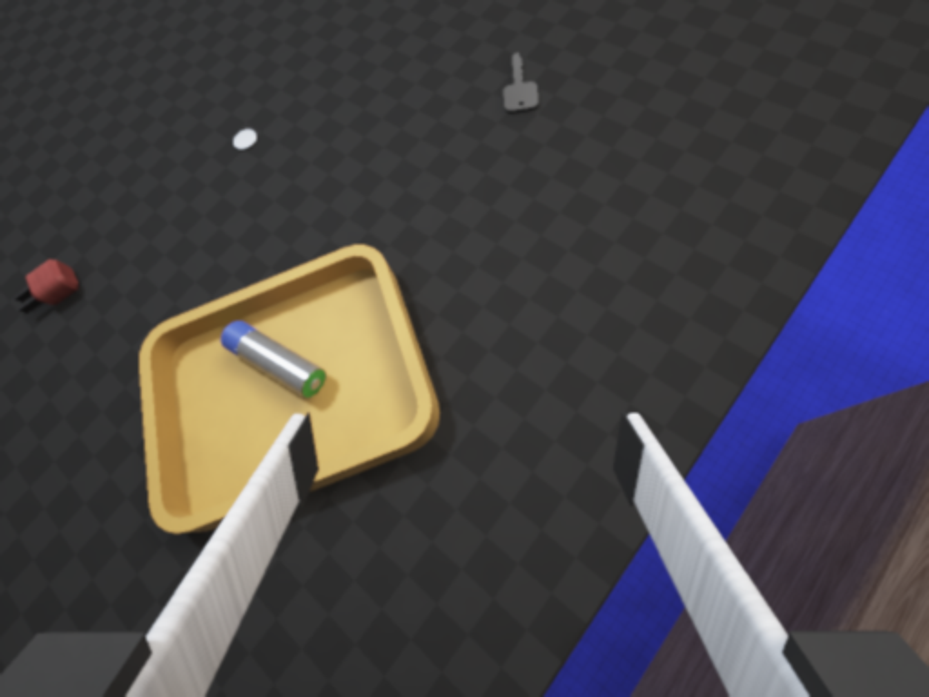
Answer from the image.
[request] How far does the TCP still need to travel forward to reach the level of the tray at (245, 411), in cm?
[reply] 14.4 cm or so.
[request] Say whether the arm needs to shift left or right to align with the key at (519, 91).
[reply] Right.
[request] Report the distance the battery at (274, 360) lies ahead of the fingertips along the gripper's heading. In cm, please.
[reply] That'd be 14.3 cm.
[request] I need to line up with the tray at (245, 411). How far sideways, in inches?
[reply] It's 5.5 in to the left.
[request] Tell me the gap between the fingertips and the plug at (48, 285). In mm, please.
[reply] The gap is 379 mm.
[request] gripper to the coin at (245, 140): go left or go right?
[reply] Looks like left.
